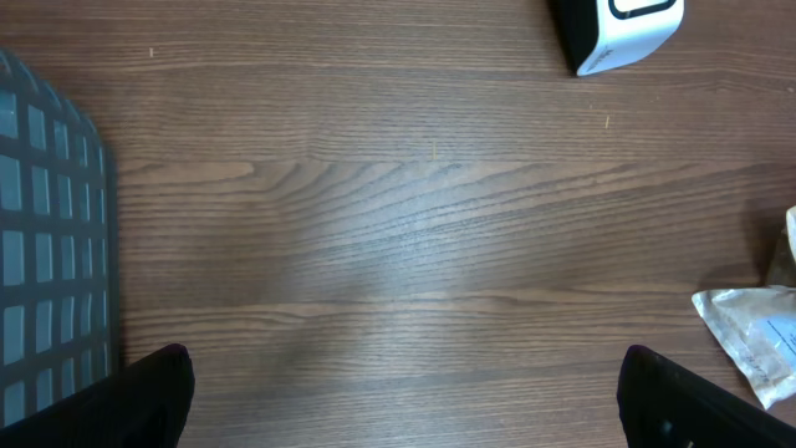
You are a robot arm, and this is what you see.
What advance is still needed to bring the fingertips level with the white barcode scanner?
31.6 cm

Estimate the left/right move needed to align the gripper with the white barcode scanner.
right by 18.6 cm

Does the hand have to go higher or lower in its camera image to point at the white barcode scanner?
up

